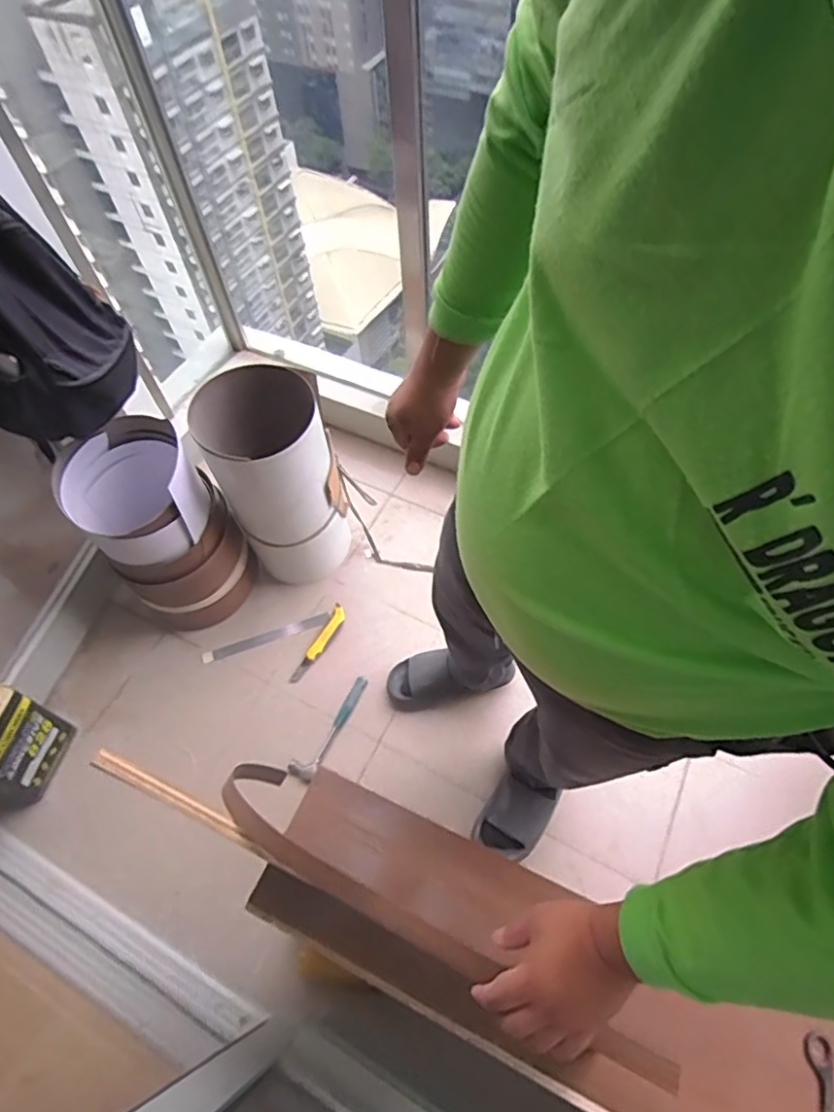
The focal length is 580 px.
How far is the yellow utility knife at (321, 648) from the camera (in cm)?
139.3
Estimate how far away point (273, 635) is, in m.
1.42
